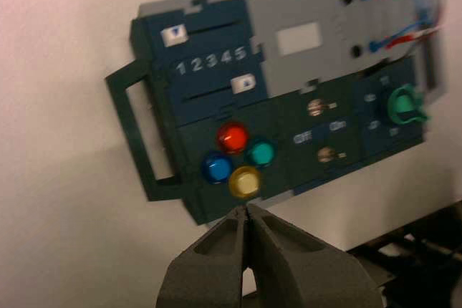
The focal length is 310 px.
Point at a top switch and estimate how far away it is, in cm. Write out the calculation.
Position in the image: (174, 34)
Endpoints: (163, 38), (186, 32)
Size in pixels = √((186 − 163)² + (38 − 32)²) = 24 px
Actual size ≈ 2.3 cm
Distance from the camera = focal length × actual size / size in pixels = 310 × 2.3 / 24 = 29.7 cm
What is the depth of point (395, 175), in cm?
49.6
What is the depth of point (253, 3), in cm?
30.5
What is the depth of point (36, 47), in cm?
30.2
